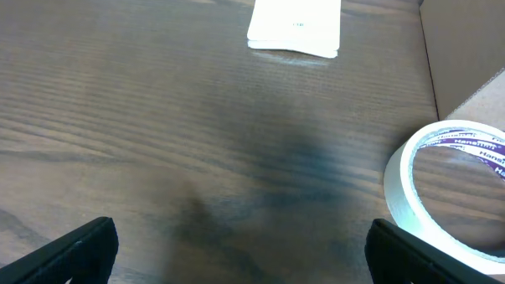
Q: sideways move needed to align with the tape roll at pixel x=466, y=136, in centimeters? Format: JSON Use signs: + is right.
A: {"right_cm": 15.1}
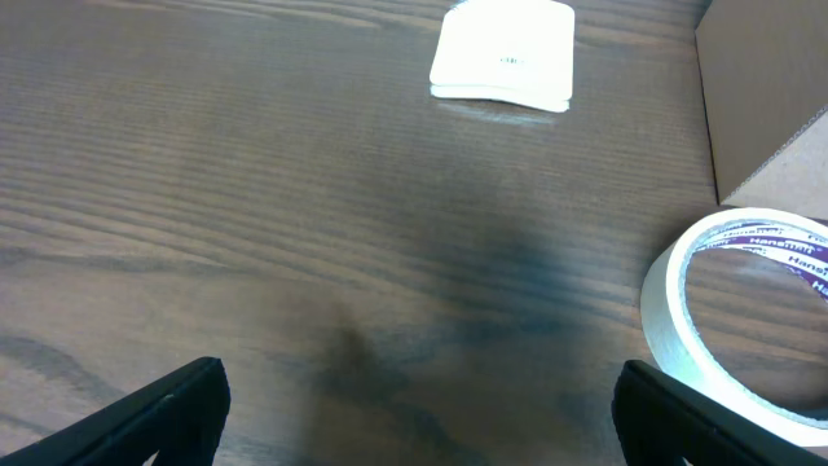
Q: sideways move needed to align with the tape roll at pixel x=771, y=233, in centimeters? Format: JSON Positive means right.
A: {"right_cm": 15.3}
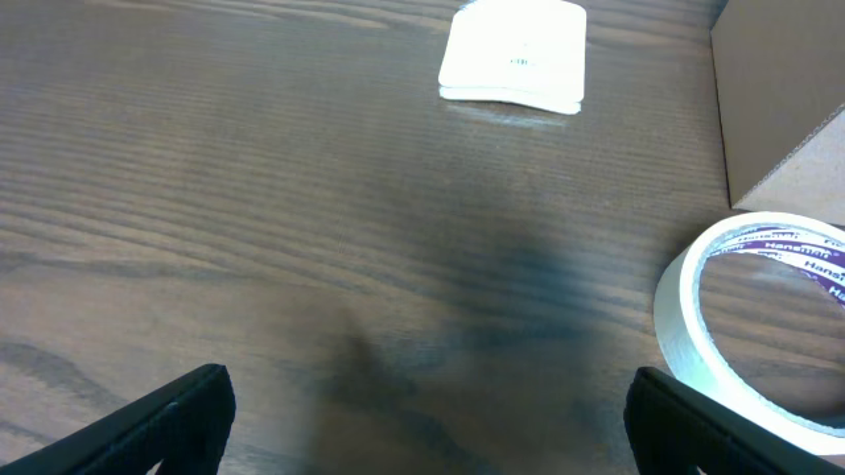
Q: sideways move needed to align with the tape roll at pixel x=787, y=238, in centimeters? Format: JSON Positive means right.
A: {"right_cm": 15.3}
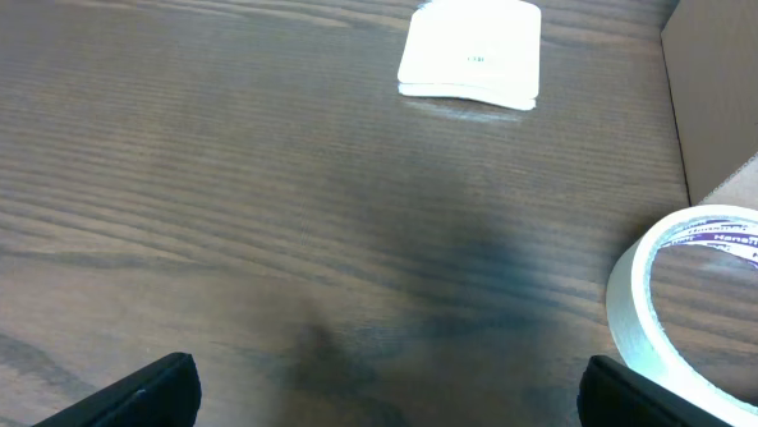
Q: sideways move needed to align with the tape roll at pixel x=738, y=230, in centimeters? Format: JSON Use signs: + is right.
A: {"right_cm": 15.3}
